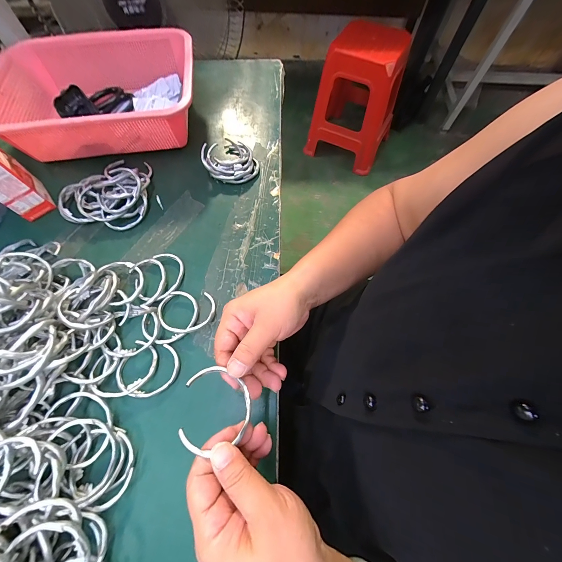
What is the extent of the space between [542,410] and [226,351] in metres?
0.21

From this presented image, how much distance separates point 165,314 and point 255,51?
6.690ft

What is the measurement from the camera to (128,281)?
0.34 m

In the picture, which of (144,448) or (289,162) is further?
(289,162)

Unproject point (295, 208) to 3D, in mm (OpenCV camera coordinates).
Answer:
(73, -357, 1265)

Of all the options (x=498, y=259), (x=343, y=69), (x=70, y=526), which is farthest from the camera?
(x=343, y=69)

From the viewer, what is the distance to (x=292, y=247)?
1.17 m

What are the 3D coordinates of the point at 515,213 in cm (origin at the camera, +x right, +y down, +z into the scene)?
(14.3, -4.1, 15.6)

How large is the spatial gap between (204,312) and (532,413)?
29.0 cm

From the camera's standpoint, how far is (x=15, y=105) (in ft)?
1.31

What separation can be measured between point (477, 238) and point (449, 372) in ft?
0.29

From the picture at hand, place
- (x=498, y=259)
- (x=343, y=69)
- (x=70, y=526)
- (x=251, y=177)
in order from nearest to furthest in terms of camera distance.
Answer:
(x=498, y=259)
(x=70, y=526)
(x=251, y=177)
(x=343, y=69)

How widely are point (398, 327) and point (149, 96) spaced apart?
0.52 m

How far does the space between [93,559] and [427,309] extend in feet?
1.13

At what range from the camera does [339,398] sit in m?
0.24

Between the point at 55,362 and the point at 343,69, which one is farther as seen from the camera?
the point at 343,69

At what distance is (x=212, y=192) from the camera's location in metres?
0.39

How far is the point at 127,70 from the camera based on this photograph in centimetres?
46.8

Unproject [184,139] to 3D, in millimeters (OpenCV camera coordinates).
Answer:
(-154, -225, 410)

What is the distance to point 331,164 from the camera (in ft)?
4.52

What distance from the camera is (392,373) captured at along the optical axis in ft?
0.61

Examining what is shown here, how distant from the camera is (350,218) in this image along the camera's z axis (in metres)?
0.32

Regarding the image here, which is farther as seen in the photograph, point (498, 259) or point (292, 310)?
point (292, 310)
